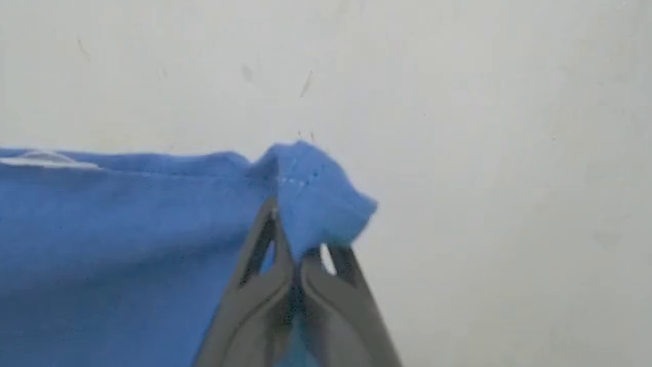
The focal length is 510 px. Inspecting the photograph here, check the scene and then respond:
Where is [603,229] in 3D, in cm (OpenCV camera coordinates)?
(23.4, 3.8, 44.1)

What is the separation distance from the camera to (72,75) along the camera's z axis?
1.772 ft

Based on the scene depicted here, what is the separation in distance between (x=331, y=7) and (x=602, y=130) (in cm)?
23.5

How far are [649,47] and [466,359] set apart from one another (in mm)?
364

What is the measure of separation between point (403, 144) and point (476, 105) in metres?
0.072

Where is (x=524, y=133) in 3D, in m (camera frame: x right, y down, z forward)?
(0.161, -0.041, 0.417)

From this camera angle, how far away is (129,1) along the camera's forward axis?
46.7cm

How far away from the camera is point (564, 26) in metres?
0.370

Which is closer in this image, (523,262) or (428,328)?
(523,262)

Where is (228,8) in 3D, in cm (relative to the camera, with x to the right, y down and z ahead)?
(-8.8, -15.7, 43.9)

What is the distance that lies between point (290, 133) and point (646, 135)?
293 mm

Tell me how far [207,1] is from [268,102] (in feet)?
0.350

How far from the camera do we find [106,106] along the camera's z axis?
548 mm

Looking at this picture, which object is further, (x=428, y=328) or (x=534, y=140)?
(x=428, y=328)

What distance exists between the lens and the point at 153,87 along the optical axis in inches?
20.11

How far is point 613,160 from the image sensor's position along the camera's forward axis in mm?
408

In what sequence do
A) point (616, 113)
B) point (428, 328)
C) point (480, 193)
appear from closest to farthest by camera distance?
point (616, 113) < point (480, 193) < point (428, 328)

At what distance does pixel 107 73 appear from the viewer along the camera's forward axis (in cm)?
52.1

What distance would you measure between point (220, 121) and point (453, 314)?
31.3 centimetres

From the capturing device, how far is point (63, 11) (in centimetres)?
49.9

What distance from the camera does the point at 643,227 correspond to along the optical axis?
0.429 m

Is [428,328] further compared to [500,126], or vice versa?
[428,328]

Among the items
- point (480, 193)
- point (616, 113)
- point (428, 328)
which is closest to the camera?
point (616, 113)
